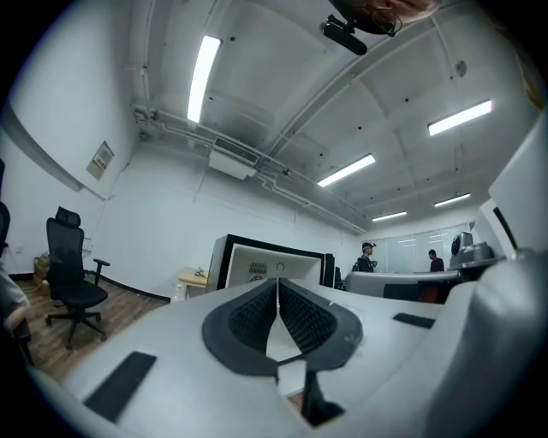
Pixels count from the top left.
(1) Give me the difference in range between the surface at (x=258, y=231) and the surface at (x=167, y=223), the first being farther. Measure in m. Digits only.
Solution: 0.97
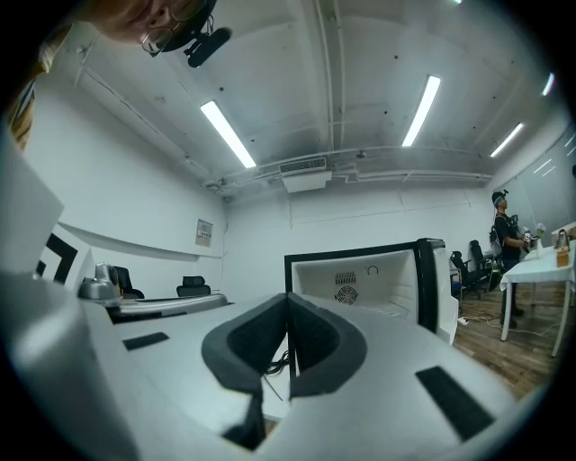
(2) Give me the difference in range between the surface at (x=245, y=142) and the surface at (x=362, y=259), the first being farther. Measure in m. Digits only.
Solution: 1.81
